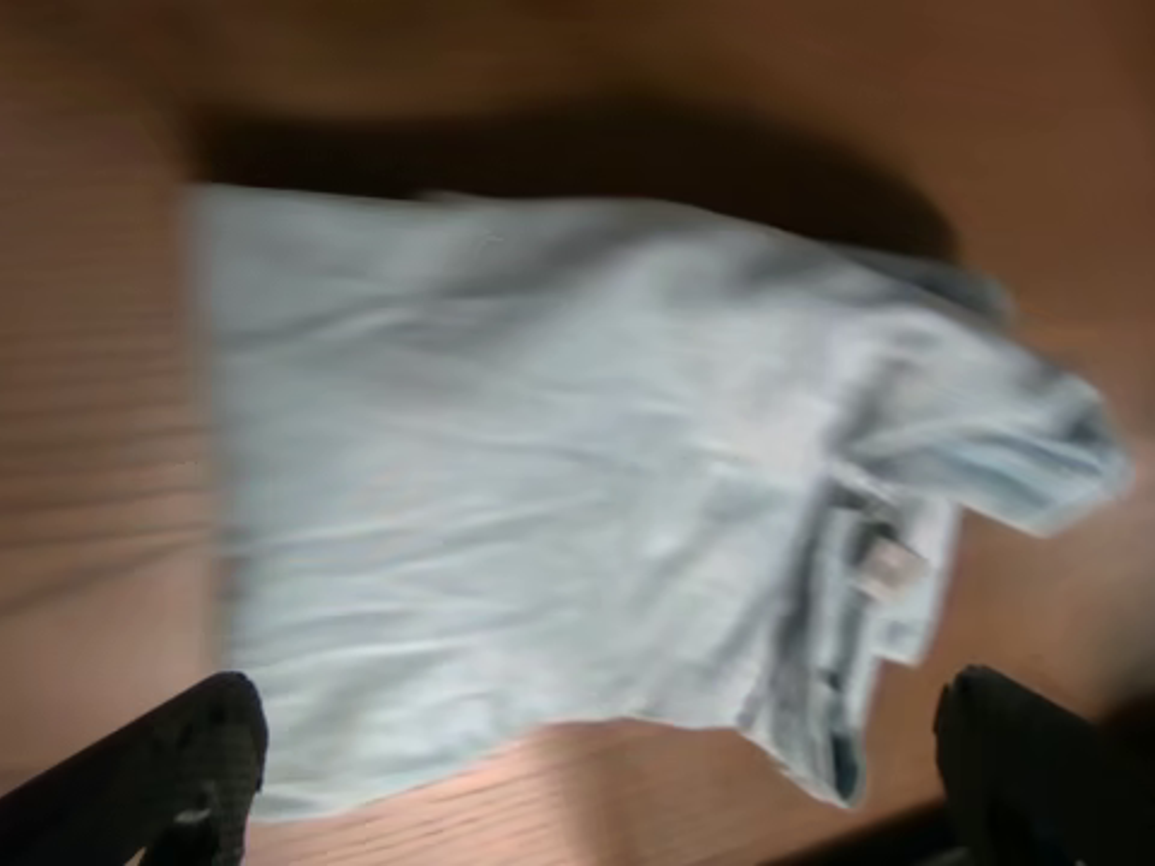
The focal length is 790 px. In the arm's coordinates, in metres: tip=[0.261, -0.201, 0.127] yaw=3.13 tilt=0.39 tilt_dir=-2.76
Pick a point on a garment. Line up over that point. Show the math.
Garment: at (593, 412)
Where the gripper would land: (427, 419)
Error right in the image ≈ 0.047 m
Error up in the image ≈ -0.001 m
Image right, in the arm's axes = (cos(yaw), sin(yaw)) = (cos(3.13), sin(3.13)) = (-1.000, 0.012)
Image up, in the arm's axes = (-sin(yaw), cos(yaw)) = (-0.012, -1.000)
Move = error right * image right + error up * image up = 0.047 * (-1.000, 0.012) + (-0.001) * (-0.012, -1.000) = (-0.047, 0.002) m
Target = tip + move = (0.261, -0.201) + (-0.047, 0.002) = (0.214, -0.199) m
Distance to move = sqrt((-0.047)^2 + 0.002^2) = 0.047 m
Lined up to begin with (within 0.02 m)? 0.047 >= 0.02, so no
